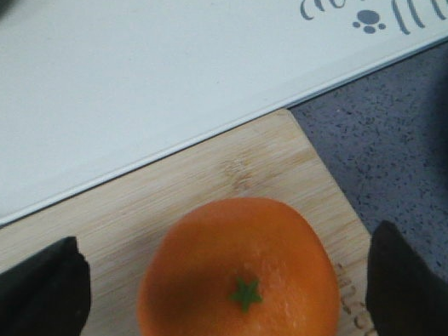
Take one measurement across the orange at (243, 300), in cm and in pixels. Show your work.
True size ≈ 7.0 cm
Edge pixels: (138, 300), (338, 300)
Apparent size = 338 - 138 = 200 px
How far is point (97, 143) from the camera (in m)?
0.23
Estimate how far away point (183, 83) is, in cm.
24.8
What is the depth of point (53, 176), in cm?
22.1
